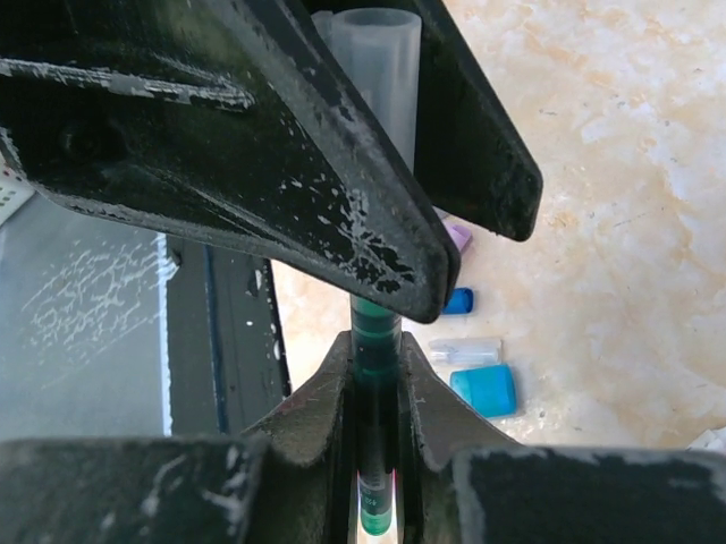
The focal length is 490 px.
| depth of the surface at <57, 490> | 3 cm |
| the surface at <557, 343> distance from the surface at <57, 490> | 25 cm |
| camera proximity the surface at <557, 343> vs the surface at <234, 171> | the surface at <234, 171> |
